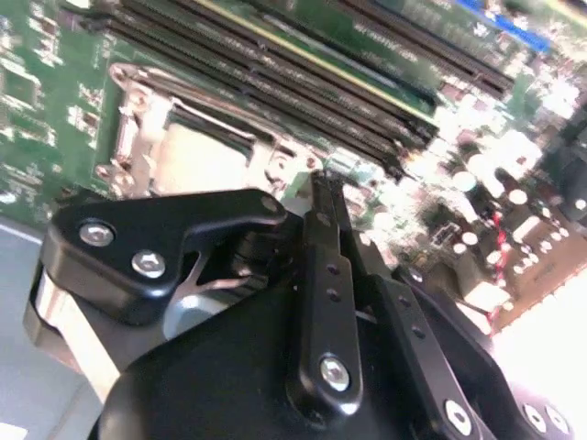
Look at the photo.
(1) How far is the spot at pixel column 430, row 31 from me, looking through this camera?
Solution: 13.8 cm.
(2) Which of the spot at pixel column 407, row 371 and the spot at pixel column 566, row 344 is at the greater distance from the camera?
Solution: The spot at pixel column 566, row 344.
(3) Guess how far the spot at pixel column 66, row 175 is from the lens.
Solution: 19.6 cm.
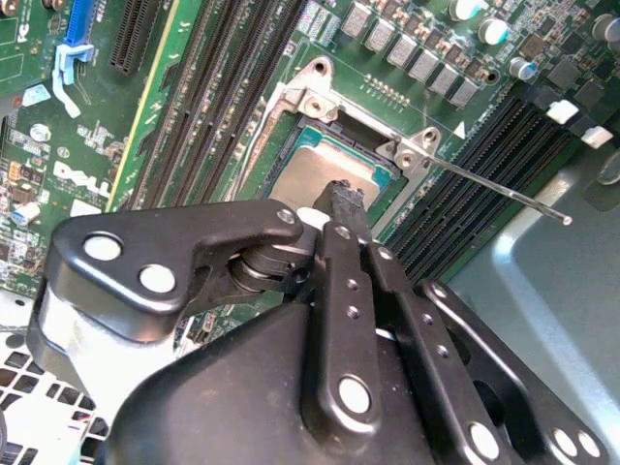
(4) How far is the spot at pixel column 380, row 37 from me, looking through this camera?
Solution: 13.9 cm.
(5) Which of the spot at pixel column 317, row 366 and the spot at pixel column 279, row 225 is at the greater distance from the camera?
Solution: The spot at pixel column 279, row 225.
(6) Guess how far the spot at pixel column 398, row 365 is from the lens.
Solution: 8.5 cm.
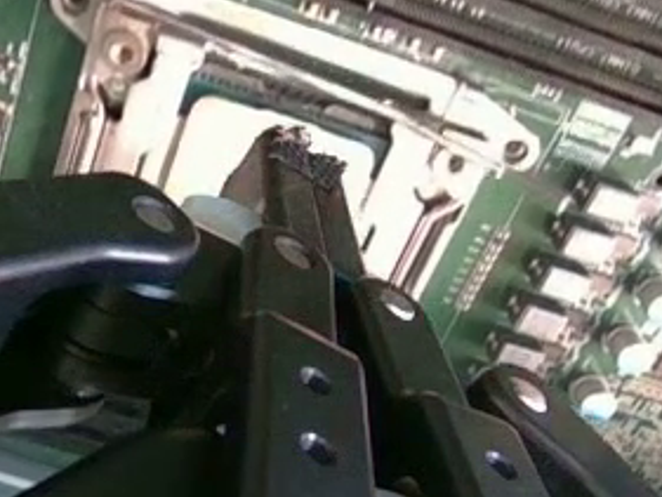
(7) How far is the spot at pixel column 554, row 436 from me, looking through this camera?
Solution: 11.7 cm.
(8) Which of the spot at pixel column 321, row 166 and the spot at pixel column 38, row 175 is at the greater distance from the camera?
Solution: The spot at pixel column 38, row 175.
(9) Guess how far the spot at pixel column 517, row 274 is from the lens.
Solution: 21.3 cm.
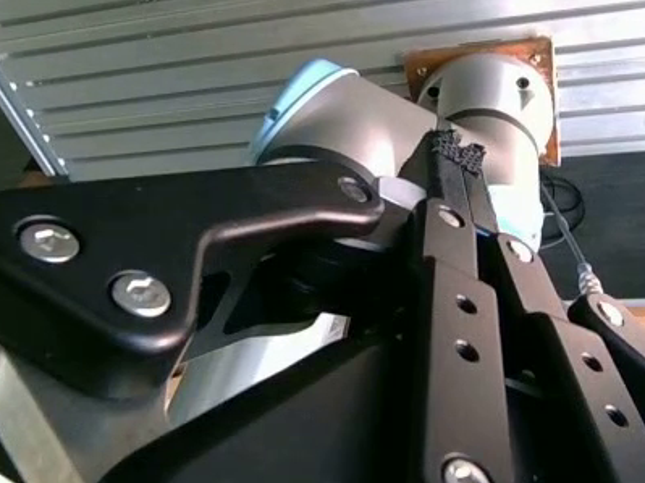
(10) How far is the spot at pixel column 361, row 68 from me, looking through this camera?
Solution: 71.3 cm.
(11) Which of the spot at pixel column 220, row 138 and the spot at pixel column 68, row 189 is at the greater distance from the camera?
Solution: The spot at pixel column 220, row 138.
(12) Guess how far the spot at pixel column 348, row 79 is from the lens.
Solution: 53.7 cm.
